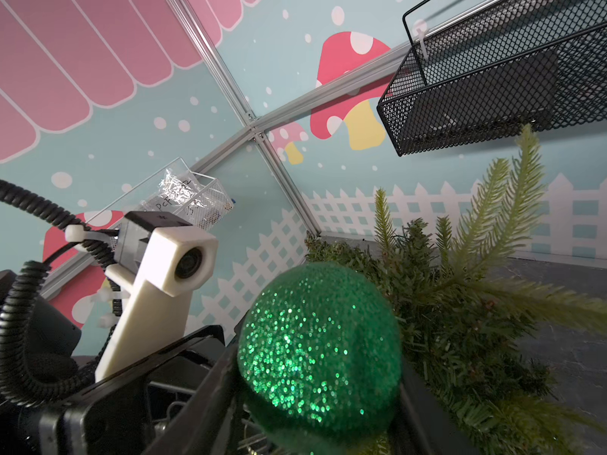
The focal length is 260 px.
Q1. depth of the spot at pixel (x=47, y=433)
(in millimetres) Number only.
A1. 129

Q2. Give an estimate of the distance between the spot at pixel (x=235, y=411) and the spot at pixel (x=244, y=54). (in millimetres) Number only.
A2. 770

Q3. Which of the spot at pixel (x=346, y=317) and the spot at pixel (x=546, y=309) is the camera farther from?
A3. spot at pixel (x=546, y=309)

Q4. Check whether the distance from the camera to the spot at pixel (x=564, y=19) is below 600 millimetres. (Y/N)
A4. Y

Q5. Quick one: the spot at pixel (x=235, y=411) nearer the lens than the spot at pixel (x=96, y=178)? (Y/N)
A5. Y

Q6. How far from the spot at pixel (x=346, y=317) is the spot at pixel (x=564, y=19), in millimetres? Number only.
A6. 439

Q7. Guess how far the spot at pixel (x=244, y=54) is from the lens. (in millimetres) Number only.
A7. 671

